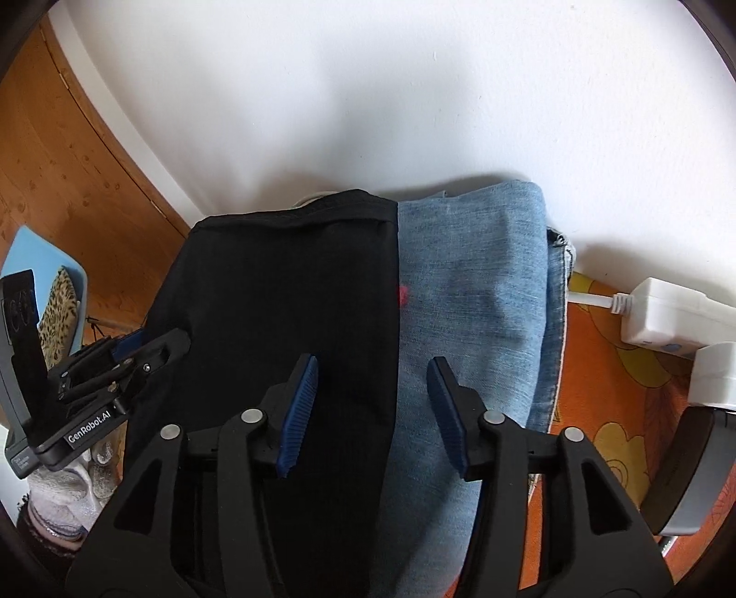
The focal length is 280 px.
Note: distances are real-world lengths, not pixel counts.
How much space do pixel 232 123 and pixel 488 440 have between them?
387mm

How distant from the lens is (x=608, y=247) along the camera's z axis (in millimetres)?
121

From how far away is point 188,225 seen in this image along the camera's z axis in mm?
1158

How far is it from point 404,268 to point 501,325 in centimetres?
6.2

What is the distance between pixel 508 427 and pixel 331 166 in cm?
24.3

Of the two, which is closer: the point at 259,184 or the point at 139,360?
the point at 139,360

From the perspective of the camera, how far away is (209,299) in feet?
0.493

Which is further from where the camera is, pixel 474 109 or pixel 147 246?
pixel 147 246

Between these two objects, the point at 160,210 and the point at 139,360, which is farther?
the point at 160,210

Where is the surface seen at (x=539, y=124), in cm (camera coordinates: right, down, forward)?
(8.2, -8.1, 10.1)

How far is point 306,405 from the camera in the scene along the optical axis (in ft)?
0.297

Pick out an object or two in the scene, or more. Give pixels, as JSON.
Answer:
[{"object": "wooden door", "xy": [69, 152]}]

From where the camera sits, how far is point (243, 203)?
52.6cm

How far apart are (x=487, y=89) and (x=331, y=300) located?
0.129 metres

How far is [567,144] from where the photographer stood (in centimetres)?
9.8

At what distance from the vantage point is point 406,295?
14.4 centimetres

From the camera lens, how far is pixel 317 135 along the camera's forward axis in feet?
0.698

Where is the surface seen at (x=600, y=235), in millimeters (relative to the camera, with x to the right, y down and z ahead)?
(132, -33, 120)
